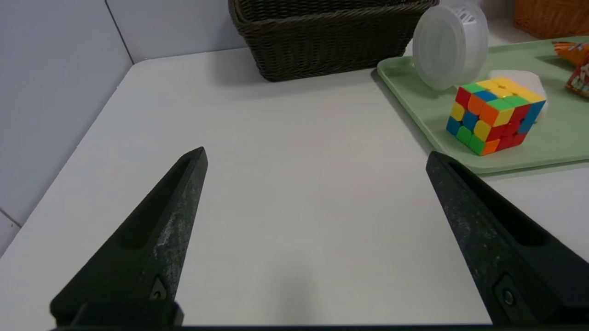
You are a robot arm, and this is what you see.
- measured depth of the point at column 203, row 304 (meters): 0.217
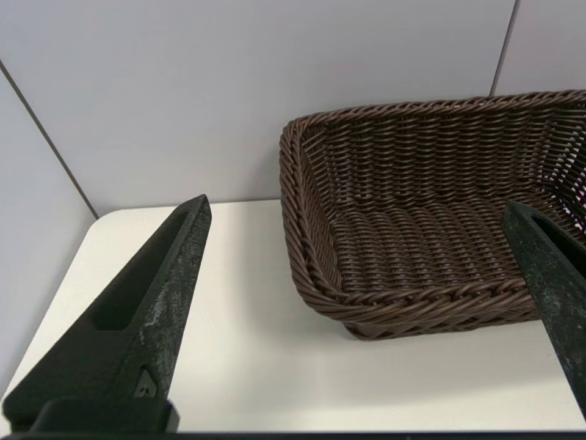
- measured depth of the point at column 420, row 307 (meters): 0.207
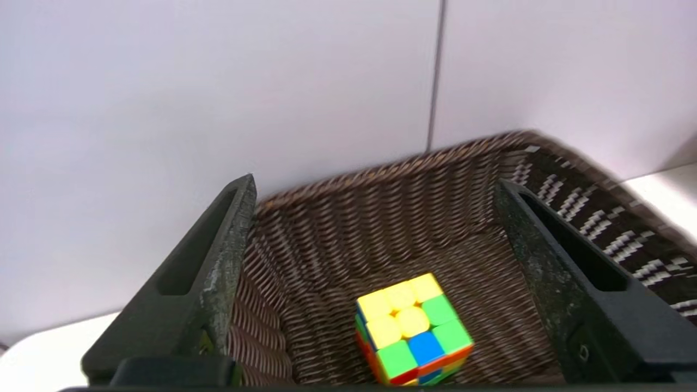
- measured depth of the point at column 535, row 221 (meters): 0.100
